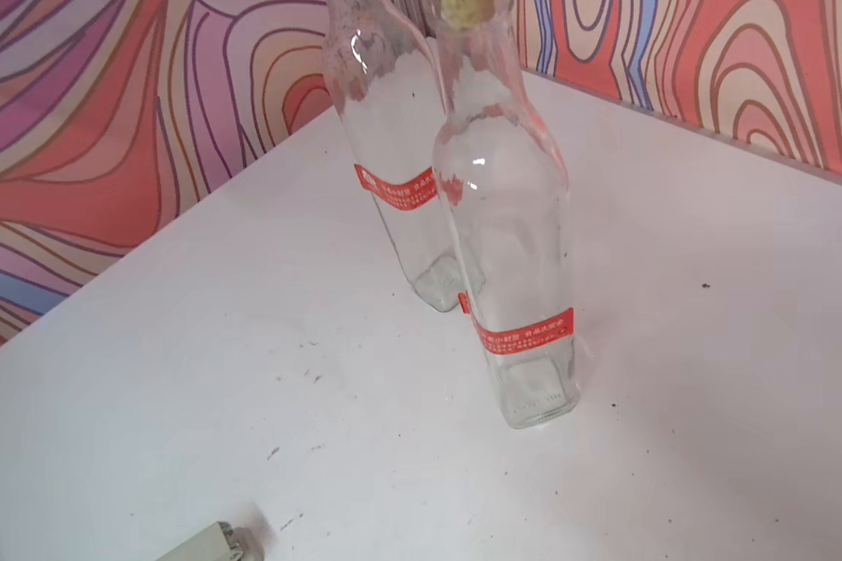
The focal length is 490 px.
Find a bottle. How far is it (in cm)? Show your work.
Pixel: (498, 165)
Edges: (441, 195), (565, 168)
Apparent span = √((565 - 441)² + (195 - 168)²) = 127 px
Real span ≈ 5.5 cm
Distance = focal length · real span / apparent span = 490 · 5.5 / 127 = 21.2 cm
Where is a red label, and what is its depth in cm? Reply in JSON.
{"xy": [409, 193], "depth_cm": 33.0}
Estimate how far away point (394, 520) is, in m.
0.338
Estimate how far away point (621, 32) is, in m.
0.522
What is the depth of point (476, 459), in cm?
35.2
